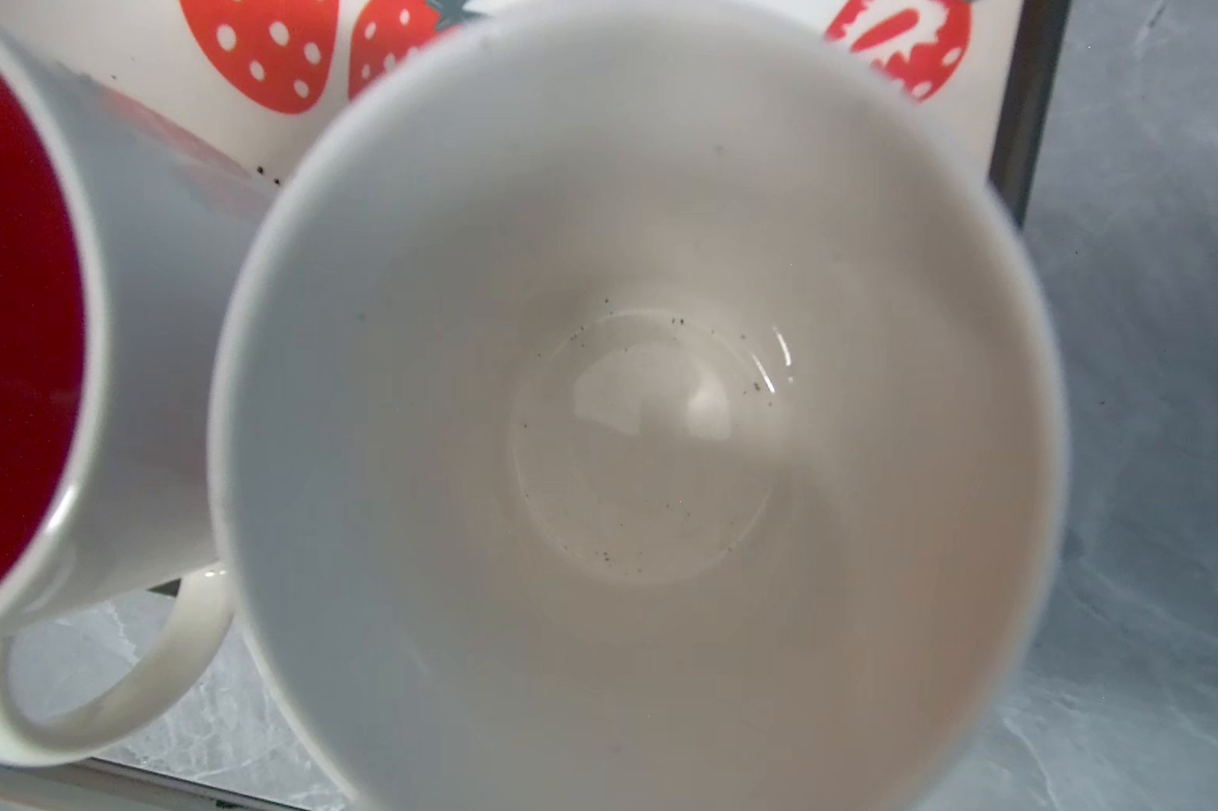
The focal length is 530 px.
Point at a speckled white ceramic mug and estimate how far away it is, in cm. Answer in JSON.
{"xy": [639, 407], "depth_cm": 13.2}
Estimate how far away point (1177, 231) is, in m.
0.129
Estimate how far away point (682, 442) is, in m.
0.132
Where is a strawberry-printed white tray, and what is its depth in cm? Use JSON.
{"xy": [249, 69], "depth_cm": 14.2}
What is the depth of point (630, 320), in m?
0.126
